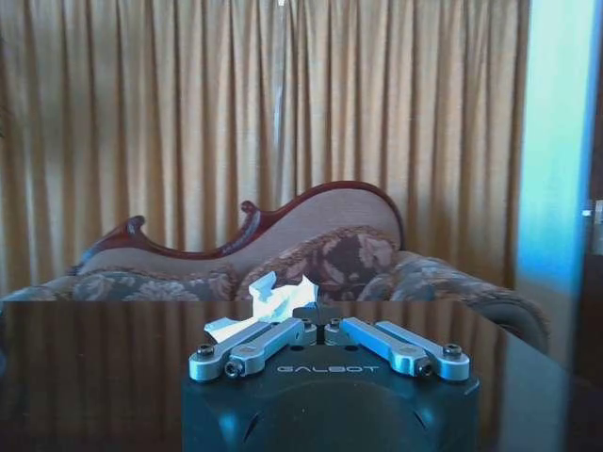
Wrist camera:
Q: Give the depth of the spot at pixel (121, 43) relative to the camera. Reply in plain English.
A: The depth at the spot at pixel (121, 43) is 7.5 feet.
Q: From the camera, how far is the spot at pixel (370, 72)? Reply in plain English.
A: Along the camera's viewing axis, the spot at pixel (370, 72) is 7.9 feet out.
Q: The spot at pixel (530, 391) to the spot at pixel (555, 198), how far? Reply in plain English.
A: The vector from the spot at pixel (530, 391) to the spot at pixel (555, 198) has a length of 5.8 feet.
